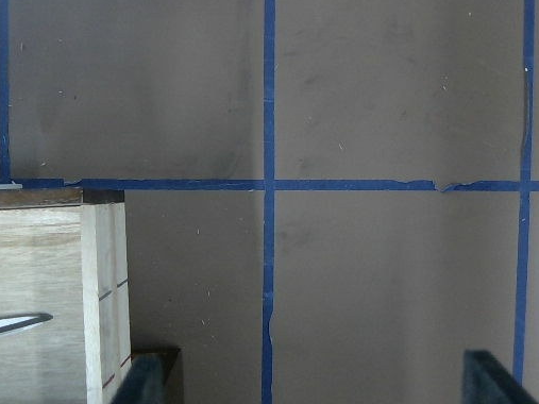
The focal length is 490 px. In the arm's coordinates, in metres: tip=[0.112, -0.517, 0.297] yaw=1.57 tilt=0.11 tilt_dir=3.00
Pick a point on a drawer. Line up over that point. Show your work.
Drawer: at (16, 258)
Spot straight below the gripper: (283, 250)
Gap right in the image: about -0.188 m
Gap up in the image: about 0.012 m
Image right, in the arm's axes = (cos(yaw), sin(yaw)) = (cos(1.57), sin(1.57)) = (0.001, 1.000)
Image up, in the arm's axes = (-sin(yaw), cos(yaw)) = (-1.000, 0.001)
Move = gap right * image right + gap up * image up = -0.188 * (0.001, 1.000) + 0.012 * (-1.000, 0.001) = (-0.012, -0.188) m
Goal = tip + move = (0.112, -0.517) + (-0.012, -0.188) = (0.100, -0.705) m
Length of the move = sqrt((-0.012)^2 + (-0.188)^2) = 0.188 m
Already lined up (within 0.02 m)? 0.188 >= 0.02, so no
